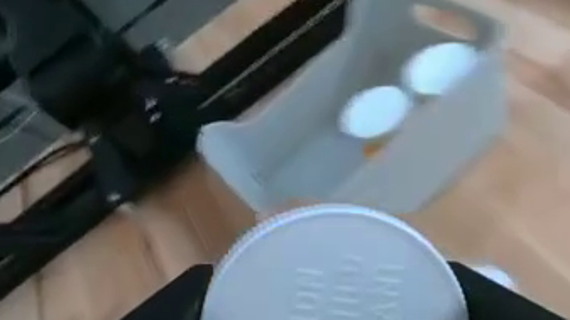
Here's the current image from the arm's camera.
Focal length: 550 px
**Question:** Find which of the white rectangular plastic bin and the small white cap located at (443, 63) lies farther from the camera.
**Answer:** It would be the white rectangular plastic bin.

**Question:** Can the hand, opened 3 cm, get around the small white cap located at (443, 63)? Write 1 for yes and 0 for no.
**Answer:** 0

